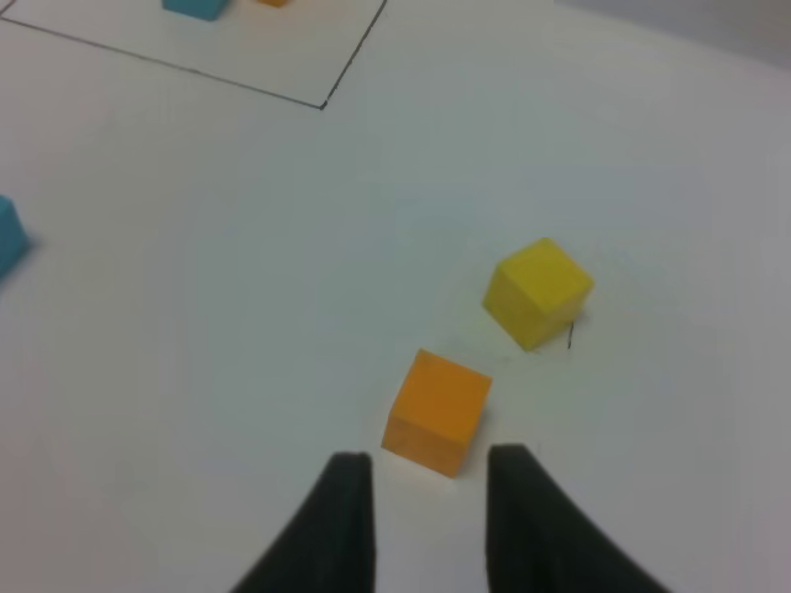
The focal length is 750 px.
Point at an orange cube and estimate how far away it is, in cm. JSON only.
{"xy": [438, 408], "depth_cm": 36.1}
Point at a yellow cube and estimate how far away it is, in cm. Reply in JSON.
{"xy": [535, 292], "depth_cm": 41.0}
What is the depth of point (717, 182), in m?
0.551
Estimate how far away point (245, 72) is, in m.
0.552
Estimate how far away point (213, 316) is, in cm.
42.0
